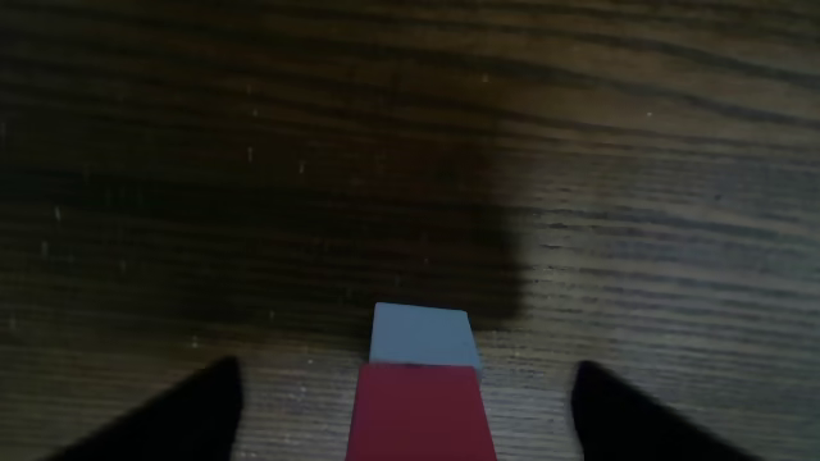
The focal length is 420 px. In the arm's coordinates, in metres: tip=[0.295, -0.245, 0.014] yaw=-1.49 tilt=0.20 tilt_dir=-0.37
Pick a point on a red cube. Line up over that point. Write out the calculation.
Red cube: pixel (422, 412)
Spot straight below the gripper: (399, 333)
Offset right in the image ≈ 0.003 m
Offset up in the image ≈ 0.006 m (measured parallel to the ground, though from here the point appears below the landing spot)
Image right, in the arm's axes = (cos(yaw), sin(yaw)) = (cos(-1.49), sin(-1.49)) = (0.081, -0.997)
Image up, in the arm's axes = (-sin(yaw), cos(yaw)) = (0.997, 0.081)
Move = offset right × image right + offset up × image up = 0.003 × (0.081, -0.997) + 0.006 × (0.997, 0.081) = (0.006, -0.003) m
Goal = tip + move = (0.295, -0.245) + (0.006, -0.003) = (0.301, -0.248) m
Distance to move = √(0.006² + (-0.003)²) = 0.007 m
Lined up already (within 0.02 m)? 0.007 < 0.02, so yes
